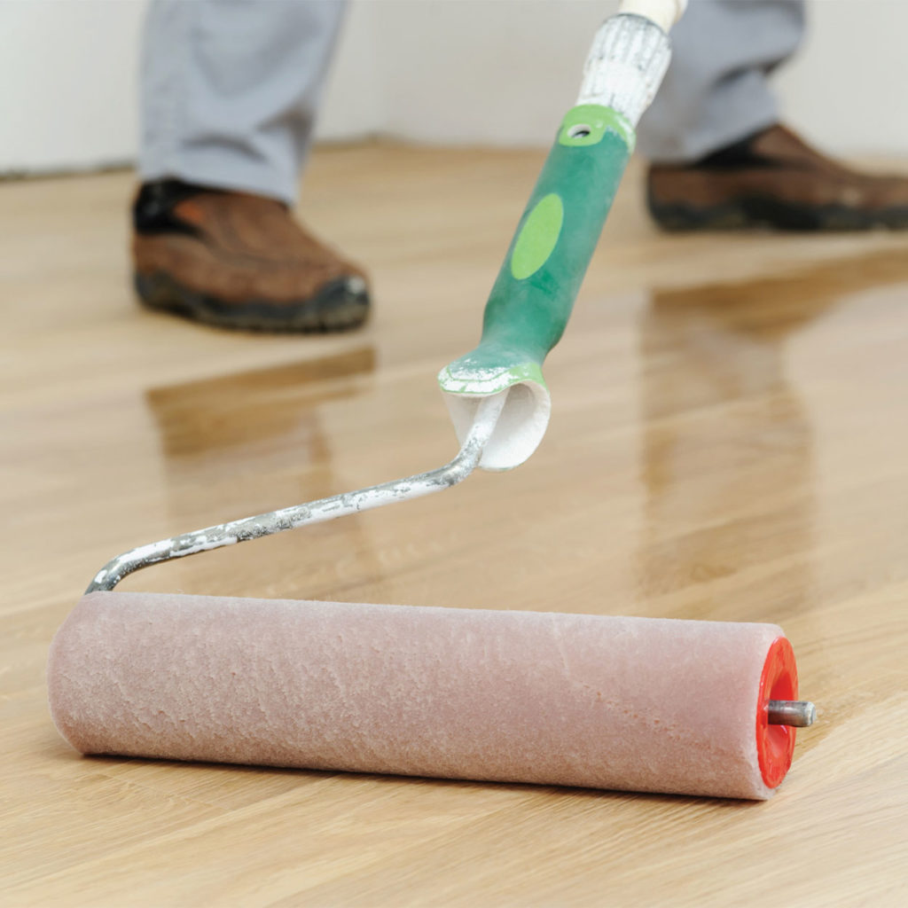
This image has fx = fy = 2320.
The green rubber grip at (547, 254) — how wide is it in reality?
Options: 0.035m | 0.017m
0.035m
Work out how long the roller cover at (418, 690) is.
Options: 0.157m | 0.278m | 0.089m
0.278m
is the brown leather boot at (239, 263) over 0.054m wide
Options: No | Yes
Yes
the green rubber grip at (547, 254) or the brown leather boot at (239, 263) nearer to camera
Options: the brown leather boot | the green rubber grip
the green rubber grip
